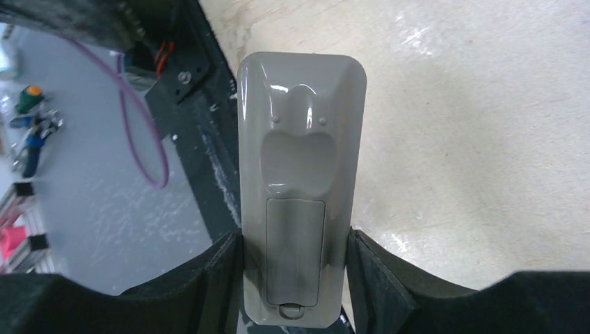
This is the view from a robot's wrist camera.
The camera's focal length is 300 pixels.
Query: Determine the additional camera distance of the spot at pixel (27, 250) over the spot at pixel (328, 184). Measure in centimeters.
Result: 41.5
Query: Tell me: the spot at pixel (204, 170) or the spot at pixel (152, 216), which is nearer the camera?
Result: spot at pixel (204, 170)
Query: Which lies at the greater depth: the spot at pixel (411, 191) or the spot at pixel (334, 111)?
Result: spot at pixel (411, 191)
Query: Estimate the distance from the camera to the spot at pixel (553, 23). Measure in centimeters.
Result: 18.3
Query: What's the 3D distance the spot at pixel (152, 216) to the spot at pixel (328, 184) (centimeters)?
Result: 33.9
